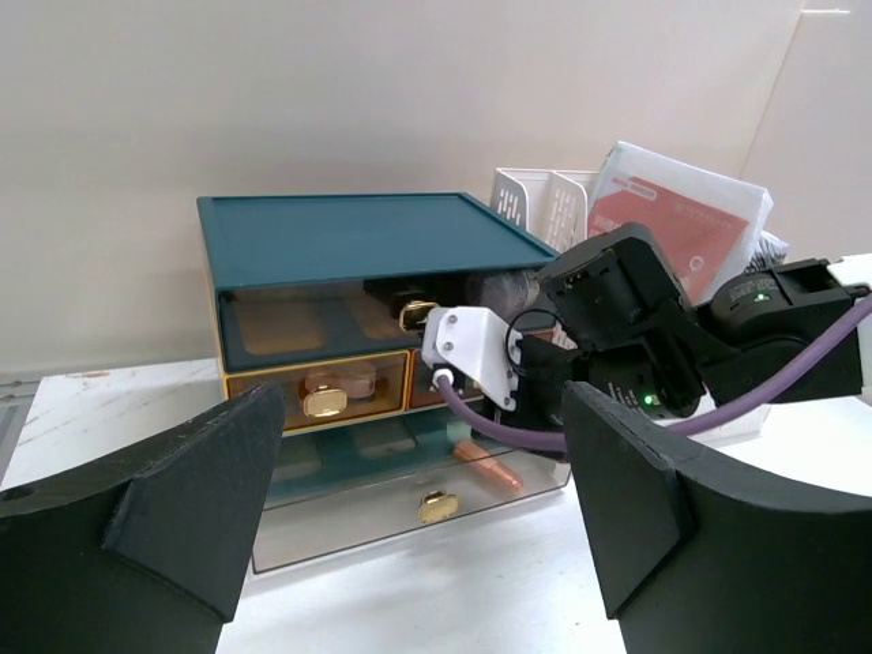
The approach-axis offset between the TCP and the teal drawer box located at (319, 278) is 8.6 inches.
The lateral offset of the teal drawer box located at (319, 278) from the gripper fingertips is 3.5 inches to the left.
